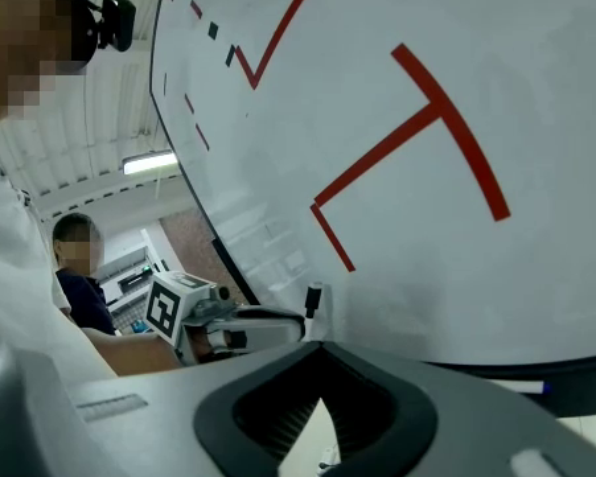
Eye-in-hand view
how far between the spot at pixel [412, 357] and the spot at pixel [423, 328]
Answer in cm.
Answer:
About 6 centimetres apart.
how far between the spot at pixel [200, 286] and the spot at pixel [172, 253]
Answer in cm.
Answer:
About 636 centimetres apart.
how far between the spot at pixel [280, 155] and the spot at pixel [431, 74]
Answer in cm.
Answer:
About 15 centimetres apart.
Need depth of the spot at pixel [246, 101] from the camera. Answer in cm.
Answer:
Approximately 20 centimetres.
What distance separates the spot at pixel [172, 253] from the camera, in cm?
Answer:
Approximately 549 centimetres.
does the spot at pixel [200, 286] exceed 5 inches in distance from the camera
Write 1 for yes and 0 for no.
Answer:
1
